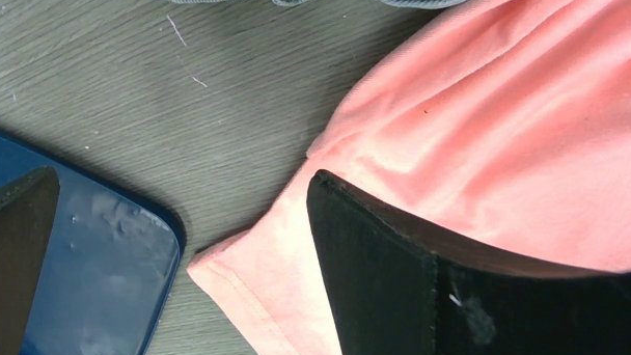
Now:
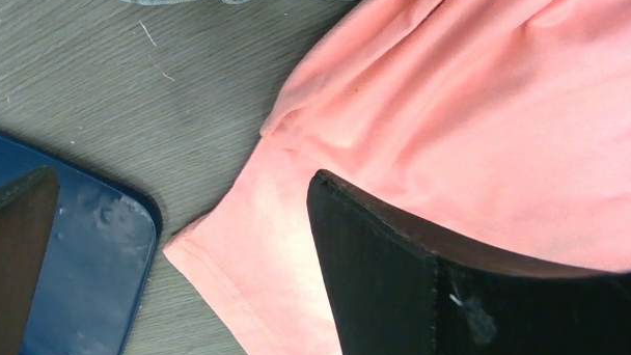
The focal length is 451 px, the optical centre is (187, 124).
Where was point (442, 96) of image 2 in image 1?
[530, 123]
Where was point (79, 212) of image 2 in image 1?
[94, 222]
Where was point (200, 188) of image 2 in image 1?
[231, 205]
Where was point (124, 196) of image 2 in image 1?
[143, 209]
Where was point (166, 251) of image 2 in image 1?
[190, 271]
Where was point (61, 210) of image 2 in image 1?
[74, 218]
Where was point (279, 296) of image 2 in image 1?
[313, 322]
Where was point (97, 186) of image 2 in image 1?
[113, 196]
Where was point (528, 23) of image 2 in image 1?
out of view
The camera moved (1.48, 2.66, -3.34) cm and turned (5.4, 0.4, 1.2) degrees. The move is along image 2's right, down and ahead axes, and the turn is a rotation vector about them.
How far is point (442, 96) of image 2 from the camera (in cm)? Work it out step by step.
Match in image 1: (530, 123)
Lens distortion: small
With the camera's turn undone = (530, 123) rotated by (-5.4, -0.4, -1.2) degrees = (527, 158)
Shift in x = 527 - 442 = 85 px
Pixels from centre = 527 - 187 = 340 px
Depth = (focal length * move right - pixels from centre * move ahead) / shift = (451 * 1.48 - 340 * (-3.34)) / 85 = (667.48 - (-1135.6)) / 85 = 1803.08 / 85 = 21.2 cm
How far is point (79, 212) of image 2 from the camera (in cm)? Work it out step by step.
Match in image 1: (94, 222)
Lens distortion: small
With the camera's turn undone = (94, 222) rotated by (-5.4, -0.4, -1.2) degrees = (91, 270)
Shift in y = 270 - 212 = 58 px
Pixels from centre = 270 - 124 = 146 px
Depth = (focal length * move down - pixels from centre * move ahead) / shift = (451 * 2.66 - 146 * (-3.34)) / 58 = (1199.66 - (-487.64)) / 58 = 1687.3 / 58 = 29.1 cm
